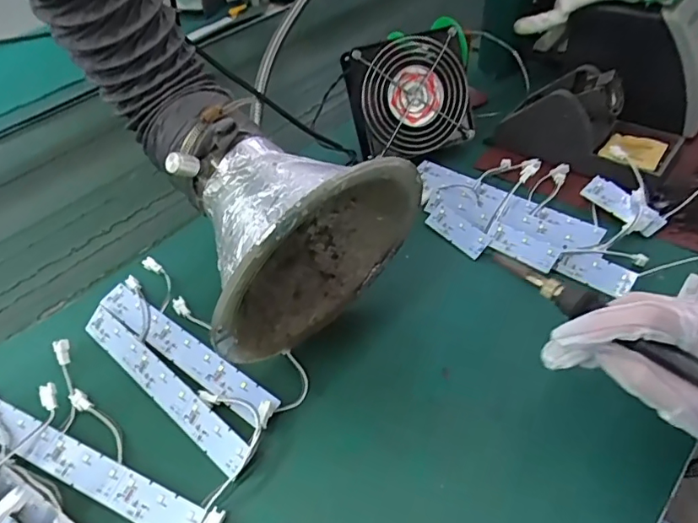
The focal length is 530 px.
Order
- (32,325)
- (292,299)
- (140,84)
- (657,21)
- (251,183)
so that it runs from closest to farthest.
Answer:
(251,183) → (140,84) → (292,299) → (32,325) → (657,21)

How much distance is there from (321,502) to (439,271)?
222 millimetres

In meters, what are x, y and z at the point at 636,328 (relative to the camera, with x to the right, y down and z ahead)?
(0.156, 0.036, 0.290)

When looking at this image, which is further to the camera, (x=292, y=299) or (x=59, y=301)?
(x=59, y=301)

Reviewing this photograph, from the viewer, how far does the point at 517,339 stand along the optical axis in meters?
0.430

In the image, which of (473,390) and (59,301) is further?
(59,301)

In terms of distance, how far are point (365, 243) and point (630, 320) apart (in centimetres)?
19.9

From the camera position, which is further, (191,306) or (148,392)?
(191,306)

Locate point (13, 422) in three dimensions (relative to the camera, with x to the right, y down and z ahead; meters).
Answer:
(-0.242, 0.116, 0.386)

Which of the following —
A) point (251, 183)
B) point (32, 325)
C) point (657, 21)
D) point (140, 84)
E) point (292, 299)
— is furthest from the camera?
point (657, 21)

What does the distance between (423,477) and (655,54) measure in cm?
52.5

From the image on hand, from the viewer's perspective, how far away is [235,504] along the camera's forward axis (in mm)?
339

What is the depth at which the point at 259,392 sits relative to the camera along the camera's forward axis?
0.389 meters

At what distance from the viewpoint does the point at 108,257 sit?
529 mm

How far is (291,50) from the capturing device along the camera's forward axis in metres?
1.061

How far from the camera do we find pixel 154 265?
49.2 cm

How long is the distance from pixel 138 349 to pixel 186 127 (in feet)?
0.576

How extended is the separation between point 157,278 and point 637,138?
0.496m

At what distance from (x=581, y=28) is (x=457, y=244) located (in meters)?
0.320

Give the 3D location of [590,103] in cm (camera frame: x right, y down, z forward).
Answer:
(23.8, -15.6, 52.7)

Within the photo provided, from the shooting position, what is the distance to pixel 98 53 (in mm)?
367

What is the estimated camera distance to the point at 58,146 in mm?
666

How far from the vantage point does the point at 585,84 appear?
0.550m
